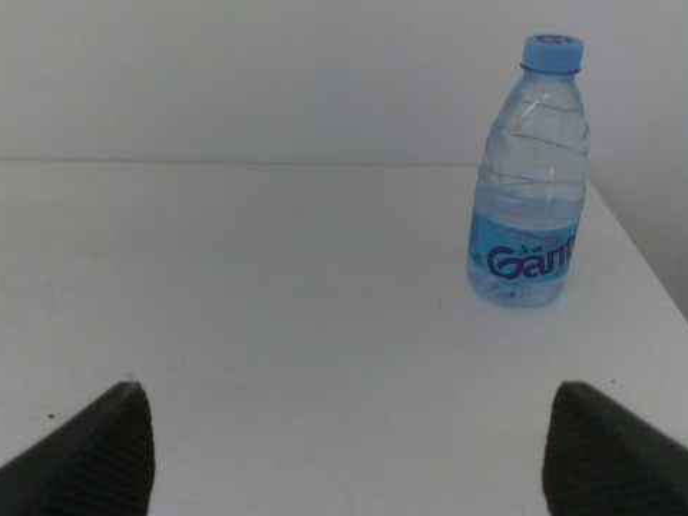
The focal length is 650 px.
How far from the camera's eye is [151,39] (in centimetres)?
57.2

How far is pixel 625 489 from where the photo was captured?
0.09 m

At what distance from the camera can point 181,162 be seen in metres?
0.64

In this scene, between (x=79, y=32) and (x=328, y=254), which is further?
(x=79, y=32)

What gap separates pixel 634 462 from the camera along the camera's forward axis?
91 mm

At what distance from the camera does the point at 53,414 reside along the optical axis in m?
0.34

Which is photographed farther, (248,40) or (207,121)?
(207,121)

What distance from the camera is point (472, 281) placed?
447 mm

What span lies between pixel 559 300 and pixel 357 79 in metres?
0.27

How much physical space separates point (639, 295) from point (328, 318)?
21.4 centimetres

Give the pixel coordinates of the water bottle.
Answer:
(531,181)

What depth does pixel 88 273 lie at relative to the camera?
459 millimetres

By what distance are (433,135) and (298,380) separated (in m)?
0.33

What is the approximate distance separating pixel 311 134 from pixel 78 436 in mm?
547

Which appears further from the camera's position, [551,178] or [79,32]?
[79,32]

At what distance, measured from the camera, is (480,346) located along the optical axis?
1.321ft

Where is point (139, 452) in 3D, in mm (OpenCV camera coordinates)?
(-35, 33, 109)

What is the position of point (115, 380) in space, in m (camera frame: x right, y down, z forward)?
(-0.130, 0.070, 0.362)
